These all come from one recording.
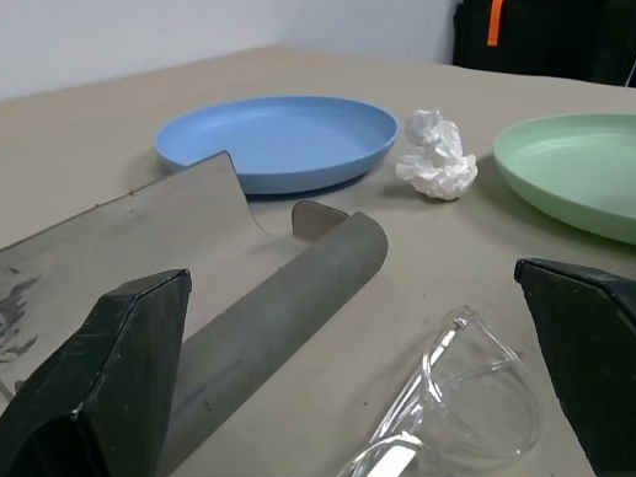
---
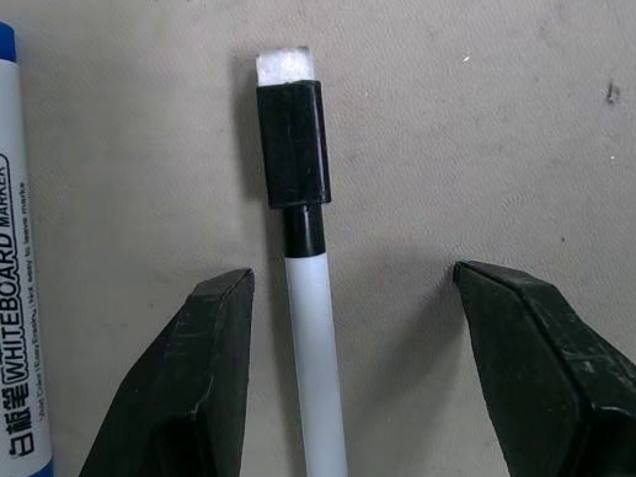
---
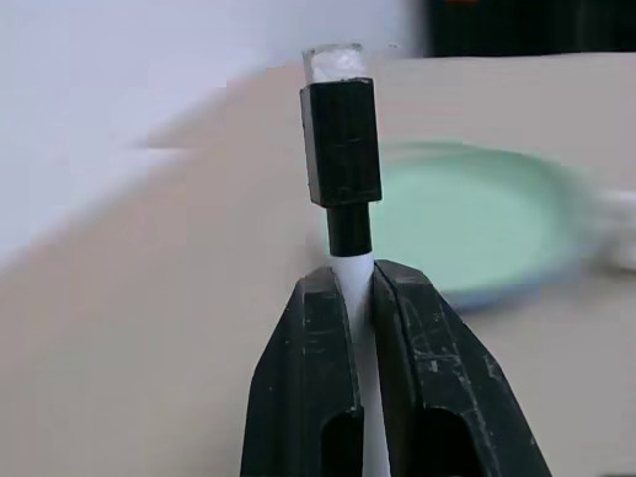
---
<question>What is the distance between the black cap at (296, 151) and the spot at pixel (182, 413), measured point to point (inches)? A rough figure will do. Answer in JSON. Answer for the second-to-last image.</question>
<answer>{"answer_in": 2}</answer>
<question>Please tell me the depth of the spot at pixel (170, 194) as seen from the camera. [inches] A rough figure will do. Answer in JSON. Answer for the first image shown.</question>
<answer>{"answer_in": 9}</answer>
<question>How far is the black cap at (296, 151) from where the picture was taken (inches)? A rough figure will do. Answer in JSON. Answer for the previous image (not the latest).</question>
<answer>{"answer_in": 4}</answer>
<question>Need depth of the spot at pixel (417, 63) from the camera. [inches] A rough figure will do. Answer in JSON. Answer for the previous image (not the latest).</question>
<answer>{"answer_in": 4}</answer>
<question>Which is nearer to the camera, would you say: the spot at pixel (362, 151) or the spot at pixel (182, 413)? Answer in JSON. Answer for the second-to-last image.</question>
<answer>{"answer": "spot at pixel (182, 413)"}</answer>
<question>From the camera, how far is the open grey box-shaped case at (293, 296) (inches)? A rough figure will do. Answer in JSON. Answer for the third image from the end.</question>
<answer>{"answer_in": 7}</answer>
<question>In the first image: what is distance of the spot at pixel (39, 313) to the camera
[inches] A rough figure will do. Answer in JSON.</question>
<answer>{"answer_in": 7}</answer>
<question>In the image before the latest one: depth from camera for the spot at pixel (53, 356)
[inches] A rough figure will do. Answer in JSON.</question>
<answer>{"answer_in": 4}</answer>
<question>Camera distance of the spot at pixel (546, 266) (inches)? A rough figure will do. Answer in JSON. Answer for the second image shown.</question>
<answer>{"answer_in": 4}</answer>
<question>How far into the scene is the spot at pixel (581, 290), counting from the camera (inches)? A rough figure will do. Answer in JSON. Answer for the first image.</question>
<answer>{"answer_in": 3}</answer>
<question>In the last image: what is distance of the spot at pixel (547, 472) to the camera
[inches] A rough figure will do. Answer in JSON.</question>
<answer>{"answer_in": 2}</answer>
